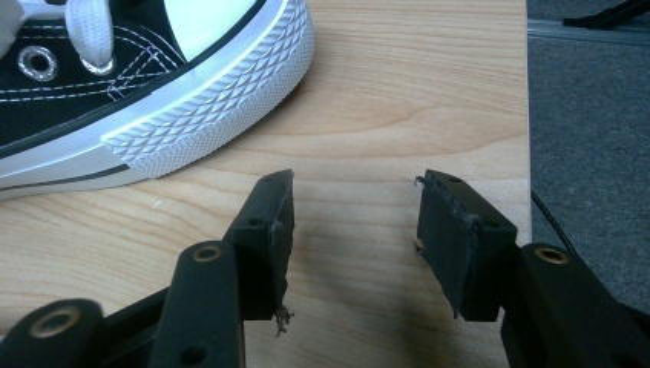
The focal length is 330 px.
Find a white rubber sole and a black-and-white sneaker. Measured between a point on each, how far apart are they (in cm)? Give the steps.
White rubber sole: at (209, 105), depth ≈ 11.3 cm
Black-and-white sneaker: at (141, 78), depth ≈ 10.7 cm
Difference across the image ≈ 2.1 cm
Depth difference = 11.3 - 10.7 = 0.6 cm
Total distance = √(difference across the image² + depth difference²) = √(2.1² + 0.6²) = 2.2 cm
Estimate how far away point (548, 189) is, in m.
0.77
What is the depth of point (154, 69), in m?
0.11
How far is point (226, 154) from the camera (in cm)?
13.8
